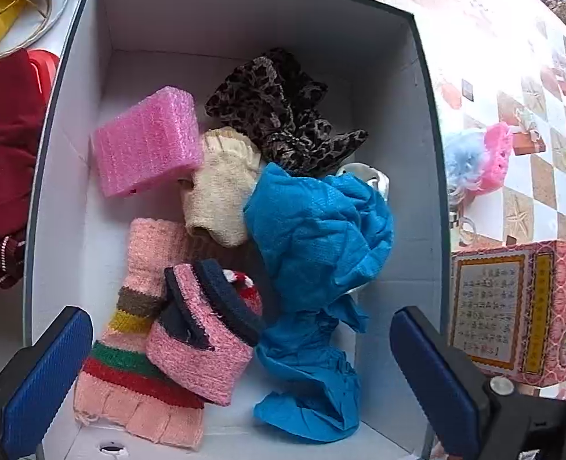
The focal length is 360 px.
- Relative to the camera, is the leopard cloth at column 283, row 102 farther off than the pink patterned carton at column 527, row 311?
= Yes
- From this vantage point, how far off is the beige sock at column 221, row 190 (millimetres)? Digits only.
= 194
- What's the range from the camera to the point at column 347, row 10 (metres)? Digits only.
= 0.19
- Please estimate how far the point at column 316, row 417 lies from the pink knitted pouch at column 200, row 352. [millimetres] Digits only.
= 98
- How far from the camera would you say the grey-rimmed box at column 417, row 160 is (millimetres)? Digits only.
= 203
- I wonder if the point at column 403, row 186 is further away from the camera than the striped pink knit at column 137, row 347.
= Yes
